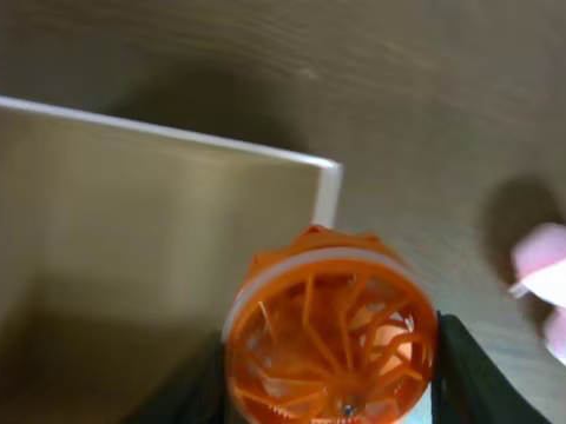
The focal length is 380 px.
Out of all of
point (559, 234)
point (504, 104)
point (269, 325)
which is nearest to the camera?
point (269, 325)

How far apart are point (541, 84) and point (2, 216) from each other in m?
0.403

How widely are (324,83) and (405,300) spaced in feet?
0.727

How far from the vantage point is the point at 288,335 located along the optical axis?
0.083m

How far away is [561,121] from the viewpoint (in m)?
0.269

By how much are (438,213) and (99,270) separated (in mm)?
248

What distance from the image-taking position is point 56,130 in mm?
280

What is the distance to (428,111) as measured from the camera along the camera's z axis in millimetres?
271

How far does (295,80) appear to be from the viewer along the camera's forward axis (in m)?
0.274

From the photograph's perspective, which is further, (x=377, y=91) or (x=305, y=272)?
(x=377, y=91)

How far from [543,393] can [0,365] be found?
0.400 meters

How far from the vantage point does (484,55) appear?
269 millimetres

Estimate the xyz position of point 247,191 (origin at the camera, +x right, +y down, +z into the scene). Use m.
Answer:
(-0.025, -0.015, 0.277)

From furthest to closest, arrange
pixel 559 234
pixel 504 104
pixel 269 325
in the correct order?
pixel 504 104 > pixel 559 234 > pixel 269 325

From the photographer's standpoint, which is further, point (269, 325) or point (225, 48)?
point (225, 48)

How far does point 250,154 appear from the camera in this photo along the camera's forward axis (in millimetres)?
276

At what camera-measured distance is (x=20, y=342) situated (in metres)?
0.285

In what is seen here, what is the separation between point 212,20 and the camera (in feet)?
0.903

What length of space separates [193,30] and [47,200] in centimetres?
16.1

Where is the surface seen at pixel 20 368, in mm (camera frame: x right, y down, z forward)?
(-189, 113, 286)

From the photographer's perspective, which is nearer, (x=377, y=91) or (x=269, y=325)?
(x=269, y=325)

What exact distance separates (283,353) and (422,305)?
3.3 cm

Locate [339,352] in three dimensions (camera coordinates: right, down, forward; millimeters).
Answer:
(12, 30, 81)
